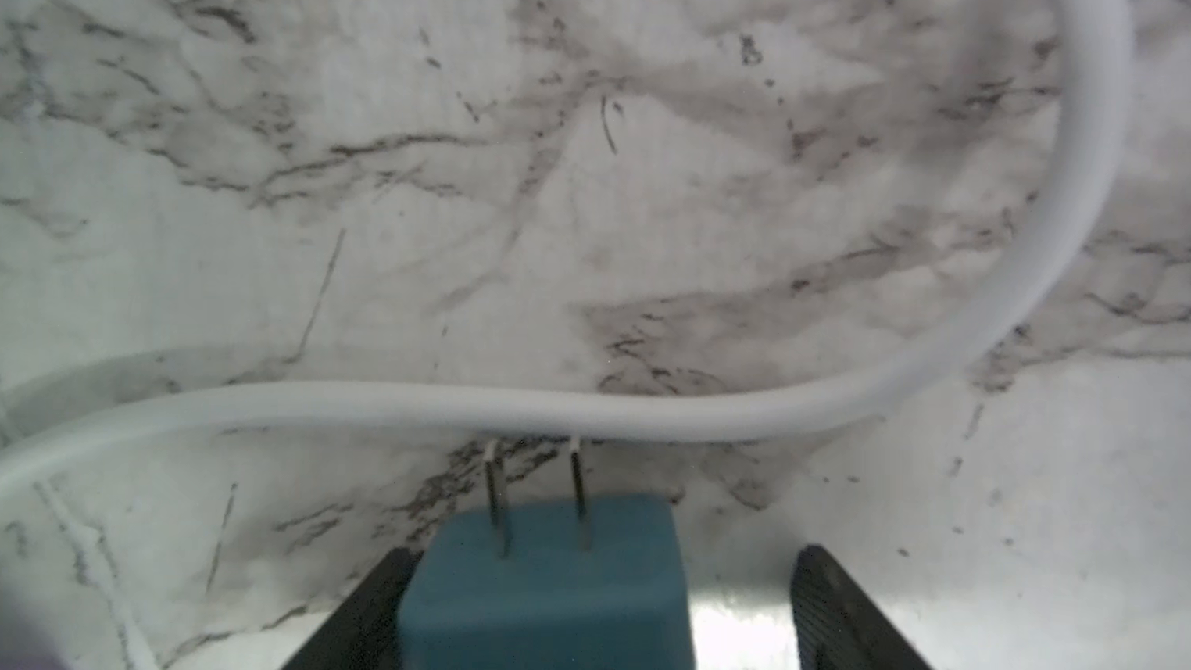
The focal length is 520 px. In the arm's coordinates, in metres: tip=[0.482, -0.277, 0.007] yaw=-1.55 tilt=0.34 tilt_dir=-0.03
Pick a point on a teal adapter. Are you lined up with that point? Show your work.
Teal adapter: at (546, 620)
Going straight down, the gripper lands at: (594, 574)
Gap right in the image ≈ -0.006 m
Gap up in the image ≈ 0.014 m (measured in the arm's xy plane; from this camera angle, the point appears below the landing spot)
Image right, in the arm's axes = (cos(yaw), sin(yaw)) = (cos(-1.55), sin(-1.55)) = (0.021, -1.000)
Image up, in the arm's axes = (-sin(yaw), cos(yaw)) = (1.000, 0.021)
Move = gap right × image right + gap up × image up = -0.006 × (0.021, -1.000) + 0.014 × (1.000, 0.021) = (0.014, 0.006) m
New position = tip + move = (0.482, -0.277) + (0.014, 0.006) = (0.496, -0.271) m
Length of the move = √(0.014² + 0.006²) = 0.015 m
Lined up (within 0.02 m)? 0.015 < 0.02, so yes
